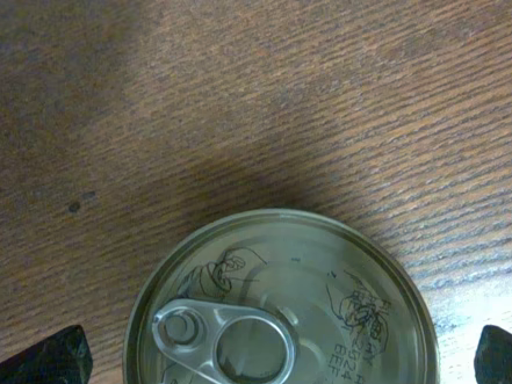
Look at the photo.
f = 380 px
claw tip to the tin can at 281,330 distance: 0.2 inches
